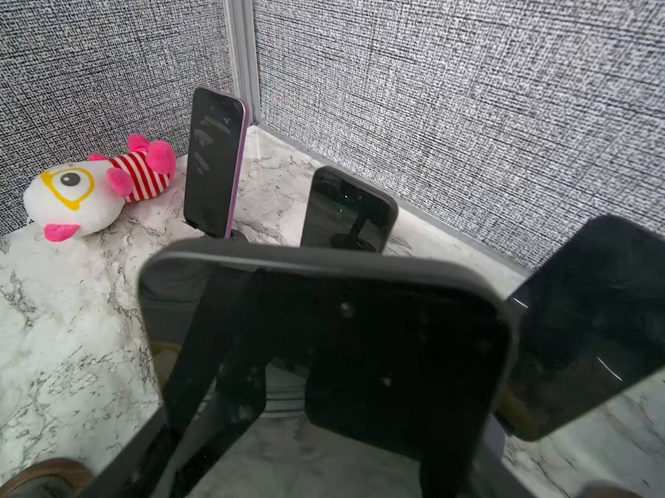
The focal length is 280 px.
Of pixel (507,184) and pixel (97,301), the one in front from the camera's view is pixel (97,301).
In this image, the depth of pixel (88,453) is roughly 22.3 cm.
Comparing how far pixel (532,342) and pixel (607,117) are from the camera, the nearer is pixel (532,342).
